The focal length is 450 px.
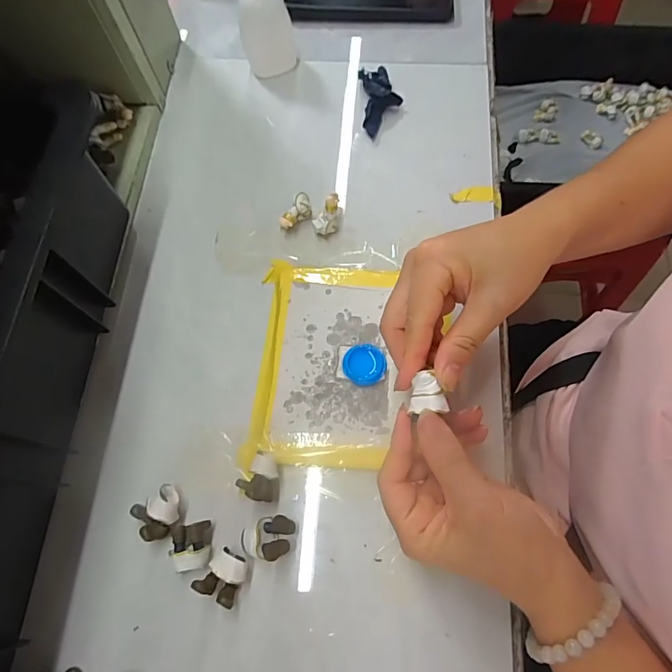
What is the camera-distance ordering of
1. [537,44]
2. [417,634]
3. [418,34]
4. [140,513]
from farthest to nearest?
[537,44], [418,34], [140,513], [417,634]

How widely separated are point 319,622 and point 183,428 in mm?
151

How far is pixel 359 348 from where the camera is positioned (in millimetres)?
311

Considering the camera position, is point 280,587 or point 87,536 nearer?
point 280,587

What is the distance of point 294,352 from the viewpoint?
12.63 inches

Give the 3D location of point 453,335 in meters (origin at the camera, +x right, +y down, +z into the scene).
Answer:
(0.064, 0.000, 0.238)

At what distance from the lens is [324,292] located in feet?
1.112

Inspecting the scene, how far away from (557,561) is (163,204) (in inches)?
14.90

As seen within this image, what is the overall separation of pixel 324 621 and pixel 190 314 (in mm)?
227

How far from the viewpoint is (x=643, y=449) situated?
219 millimetres

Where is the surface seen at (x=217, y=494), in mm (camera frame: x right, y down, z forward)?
(-76, 103, 288)

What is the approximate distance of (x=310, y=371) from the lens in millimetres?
314

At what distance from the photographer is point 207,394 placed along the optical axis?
31.1 centimetres

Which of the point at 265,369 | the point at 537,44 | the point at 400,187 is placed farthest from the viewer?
the point at 537,44

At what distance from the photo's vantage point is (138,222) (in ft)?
1.263

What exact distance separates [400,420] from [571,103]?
28.37 inches

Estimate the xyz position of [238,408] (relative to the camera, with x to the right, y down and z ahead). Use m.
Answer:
(-0.066, 0.050, 0.306)

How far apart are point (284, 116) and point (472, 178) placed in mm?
178

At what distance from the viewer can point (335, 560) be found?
26.5cm

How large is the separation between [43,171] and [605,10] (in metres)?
1.310

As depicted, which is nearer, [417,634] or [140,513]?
[417,634]

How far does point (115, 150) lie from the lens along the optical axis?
403 millimetres

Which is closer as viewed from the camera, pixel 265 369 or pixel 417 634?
pixel 417 634
